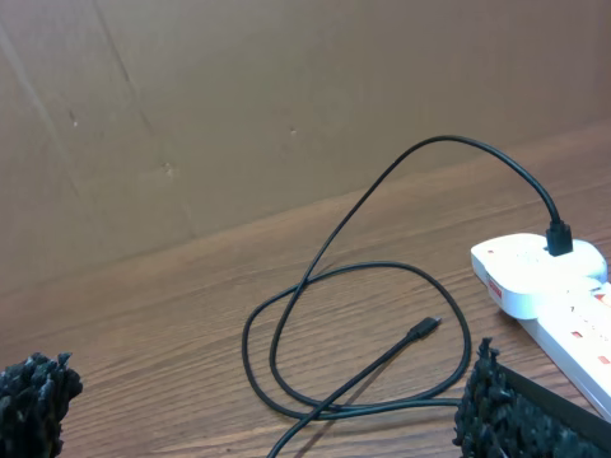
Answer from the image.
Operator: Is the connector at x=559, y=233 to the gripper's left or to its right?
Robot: Right.
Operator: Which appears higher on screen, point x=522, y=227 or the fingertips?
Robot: Point x=522, y=227.
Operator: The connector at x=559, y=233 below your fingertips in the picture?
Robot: No.
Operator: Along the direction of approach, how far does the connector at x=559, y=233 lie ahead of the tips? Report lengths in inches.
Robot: Roughly 7.0 inches.
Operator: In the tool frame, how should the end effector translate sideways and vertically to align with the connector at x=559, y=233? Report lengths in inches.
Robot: Right 7.7 inches / down 1.9 inches.
